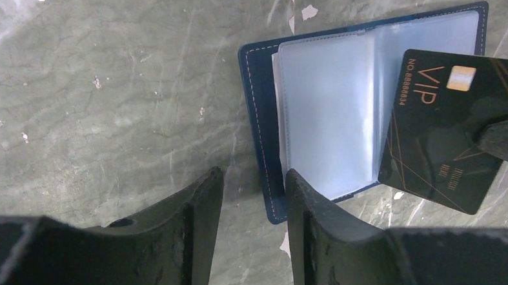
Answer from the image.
> Still short of the black VIP credit card seen at [461, 91] after the jaws advance 0.35 in straight ahead?
Yes
> How much do the fingers need to go left or right to get in line with the black VIP credit card seen at [461, 91]? In inches, please. Just the number. Positive means right.
3.9
